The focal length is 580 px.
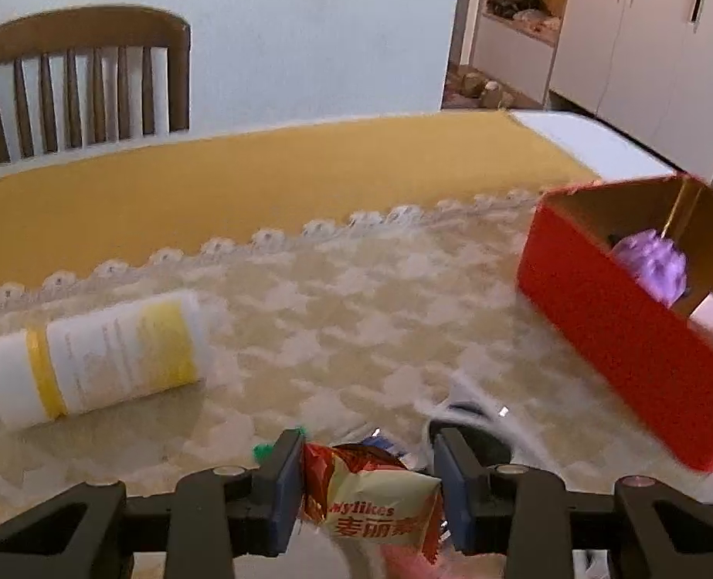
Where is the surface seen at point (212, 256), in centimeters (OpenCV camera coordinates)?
(-9.2, -2.1, 36.1)

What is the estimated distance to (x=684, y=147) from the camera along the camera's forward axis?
1.98 meters

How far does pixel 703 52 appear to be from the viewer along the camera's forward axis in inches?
69.69

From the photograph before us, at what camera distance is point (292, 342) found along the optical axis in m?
0.31

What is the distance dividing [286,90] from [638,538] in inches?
50.08

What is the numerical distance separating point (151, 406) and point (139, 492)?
1.91 inches

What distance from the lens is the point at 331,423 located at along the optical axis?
26.8cm

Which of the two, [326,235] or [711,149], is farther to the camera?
[711,149]

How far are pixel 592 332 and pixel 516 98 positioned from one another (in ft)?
9.18

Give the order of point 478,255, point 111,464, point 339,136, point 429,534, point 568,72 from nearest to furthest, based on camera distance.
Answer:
point 429,534 → point 111,464 → point 478,255 → point 339,136 → point 568,72

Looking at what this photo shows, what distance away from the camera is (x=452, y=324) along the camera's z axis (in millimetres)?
331

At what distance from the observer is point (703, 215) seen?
15.71 inches

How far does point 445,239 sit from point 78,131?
2.989 ft

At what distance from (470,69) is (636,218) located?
9.490 feet

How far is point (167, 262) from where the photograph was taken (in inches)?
13.88

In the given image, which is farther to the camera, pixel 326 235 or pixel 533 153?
pixel 533 153

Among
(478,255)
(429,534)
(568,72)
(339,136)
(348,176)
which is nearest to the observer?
(429,534)

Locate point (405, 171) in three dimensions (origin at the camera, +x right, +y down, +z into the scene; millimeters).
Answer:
(41, -98, 472)

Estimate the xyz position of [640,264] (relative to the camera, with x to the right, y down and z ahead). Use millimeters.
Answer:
(171, -16, 318)

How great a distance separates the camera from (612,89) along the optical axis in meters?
2.24

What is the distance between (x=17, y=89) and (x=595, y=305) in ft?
3.52

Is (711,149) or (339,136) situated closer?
(339,136)

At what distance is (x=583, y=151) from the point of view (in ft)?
1.84
